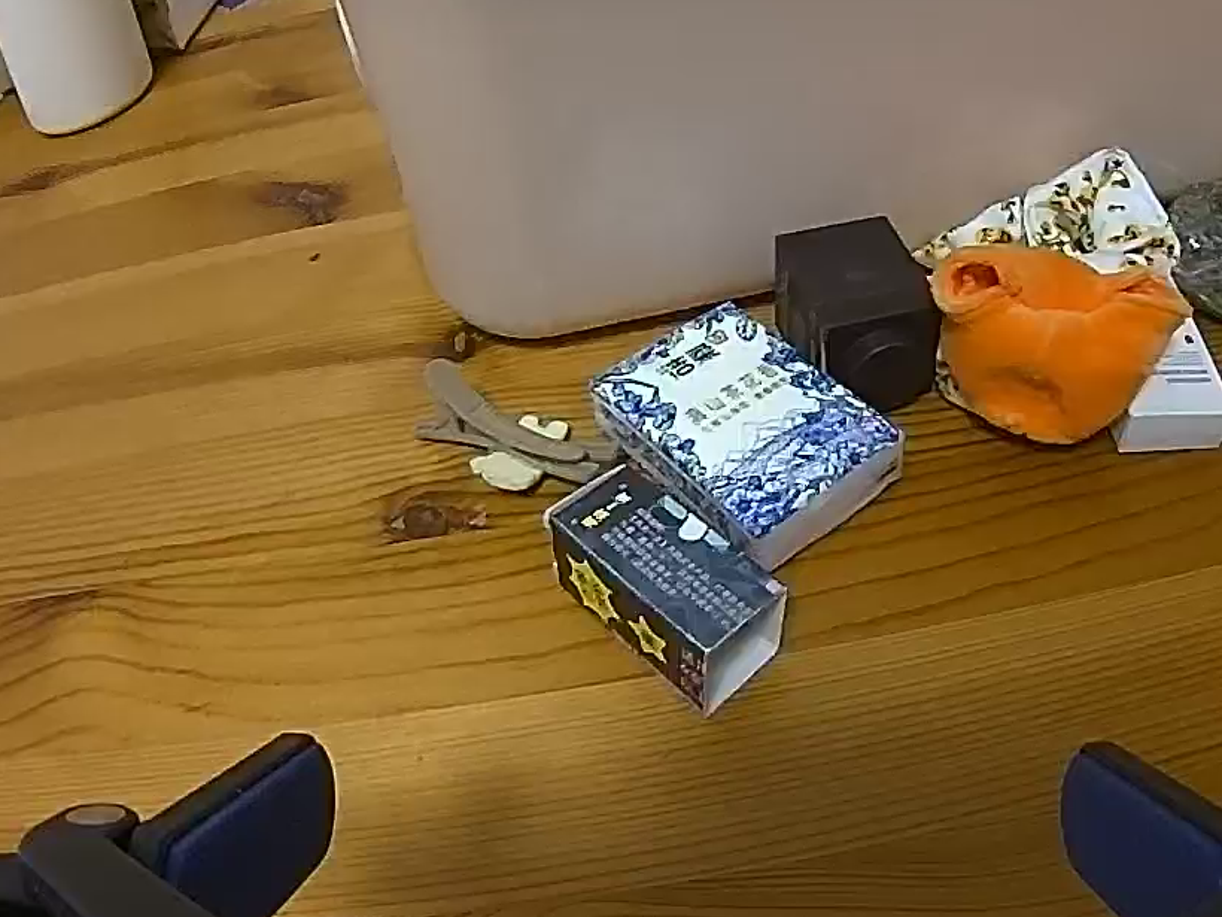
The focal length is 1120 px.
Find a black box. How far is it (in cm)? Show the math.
Pixel: (665, 591)
Opposite edges: (572, 493), (761, 668)
Size in the image = sqrt((761 - 572)^2 + (668 - 493)^2) = 258 px
Real size: about 5.6 cm
Depth = focal length * real size / size in the image = 1120 * 5.6 / 258 = 24.3 cm
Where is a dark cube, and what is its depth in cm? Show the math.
Pixel: (857, 304)
Opposite edges: (782, 334), (934, 303)
Size in the image = sqrt((934 - 782)^2 + (334 - 303)^2) = 155 px
Real size: about 4.1 cm
Depth = focal length * real size / size in the image = 1120 * 4.1 / 155 = 29.6 cm
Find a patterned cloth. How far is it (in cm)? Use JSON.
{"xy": [1090, 210], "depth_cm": 29.2}
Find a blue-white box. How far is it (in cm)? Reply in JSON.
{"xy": [747, 427], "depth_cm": 25.9}
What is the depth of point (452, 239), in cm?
28.0
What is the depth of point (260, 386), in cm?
31.1
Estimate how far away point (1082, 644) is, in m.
0.242
